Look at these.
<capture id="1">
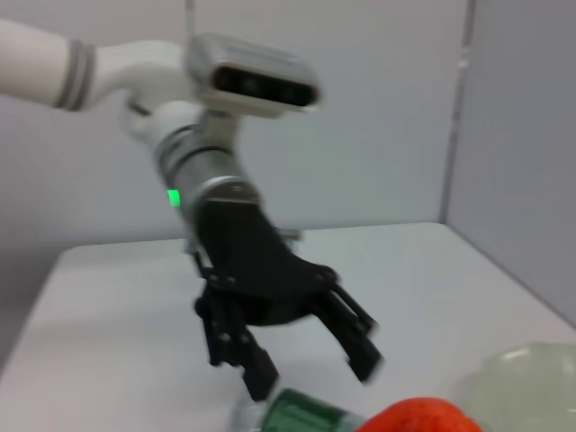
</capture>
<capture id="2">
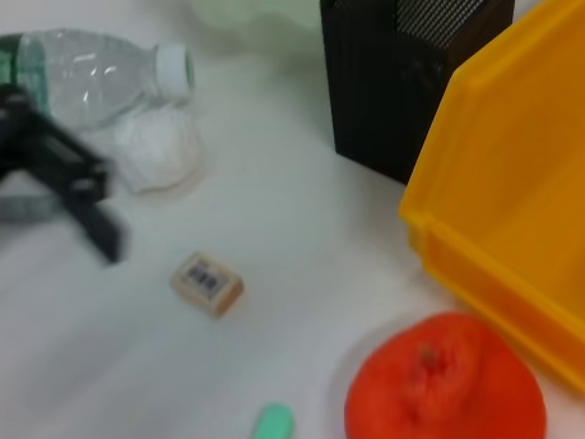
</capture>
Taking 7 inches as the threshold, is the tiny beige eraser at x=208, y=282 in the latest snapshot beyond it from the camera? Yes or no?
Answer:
yes
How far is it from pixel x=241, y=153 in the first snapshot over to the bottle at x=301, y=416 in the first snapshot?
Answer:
approximately 19.7 inches
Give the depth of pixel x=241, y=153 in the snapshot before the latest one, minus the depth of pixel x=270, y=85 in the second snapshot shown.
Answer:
12.6 inches
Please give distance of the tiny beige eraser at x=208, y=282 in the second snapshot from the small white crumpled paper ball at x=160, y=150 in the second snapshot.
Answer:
approximately 3.2 inches
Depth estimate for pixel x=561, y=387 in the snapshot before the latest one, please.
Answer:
approximately 18.8 inches
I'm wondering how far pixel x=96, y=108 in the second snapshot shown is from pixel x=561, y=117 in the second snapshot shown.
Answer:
approximately 10.5 inches
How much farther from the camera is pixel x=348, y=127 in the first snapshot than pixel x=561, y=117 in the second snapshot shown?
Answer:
16.8 inches
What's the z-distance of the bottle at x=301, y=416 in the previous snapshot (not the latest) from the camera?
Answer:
approximately 15.4 inches
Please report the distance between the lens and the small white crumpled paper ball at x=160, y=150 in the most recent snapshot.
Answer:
approximately 17.0 inches
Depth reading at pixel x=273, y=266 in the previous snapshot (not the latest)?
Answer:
approximately 14.1 inches
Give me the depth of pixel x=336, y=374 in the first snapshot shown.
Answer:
approximately 20.7 inches
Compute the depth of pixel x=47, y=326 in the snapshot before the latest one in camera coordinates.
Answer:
approximately 23.7 inches
